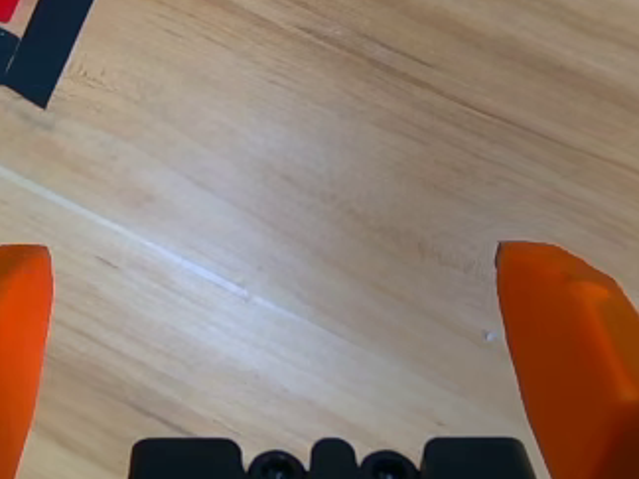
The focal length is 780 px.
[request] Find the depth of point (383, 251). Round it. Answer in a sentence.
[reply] Relative to the camera, point (383, 251) sits at a depth of 0.29 m.
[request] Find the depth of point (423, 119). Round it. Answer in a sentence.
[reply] Relative to the camera, point (423, 119) sits at a depth of 0.28 m.
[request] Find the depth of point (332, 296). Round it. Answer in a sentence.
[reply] Relative to the camera, point (332, 296) sits at a depth of 0.29 m.
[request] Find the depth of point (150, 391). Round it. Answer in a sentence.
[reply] Relative to the camera, point (150, 391) sits at a depth of 0.30 m.
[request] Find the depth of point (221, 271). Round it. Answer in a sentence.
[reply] Relative to the camera, point (221, 271) sits at a depth of 0.29 m.
